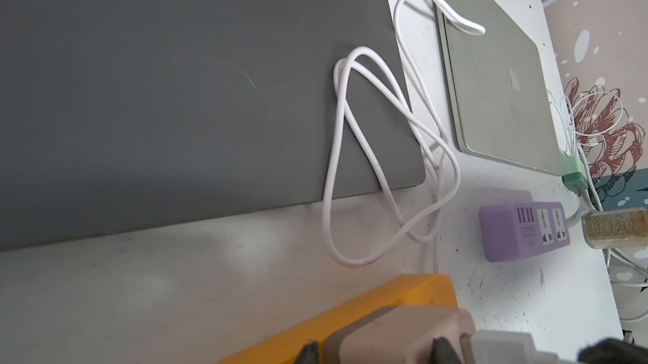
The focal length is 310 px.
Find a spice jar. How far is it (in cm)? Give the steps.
Pixel: (635, 227)
Endpoints: (627, 209), (630, 246)
Span in pixels = √((630 - 627)² + (246 - 209)²) = 37 px
Actual span ≈ 5.7 cm
Distance from the camera = focal length · actual span / span in pixels = 310 · 5.7 / 37 = 47.8 cm
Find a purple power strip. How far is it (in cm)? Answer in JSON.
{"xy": [525, 227], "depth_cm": 28.1}
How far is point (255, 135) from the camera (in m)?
0.14
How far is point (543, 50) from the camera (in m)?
0.60
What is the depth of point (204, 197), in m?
0.12
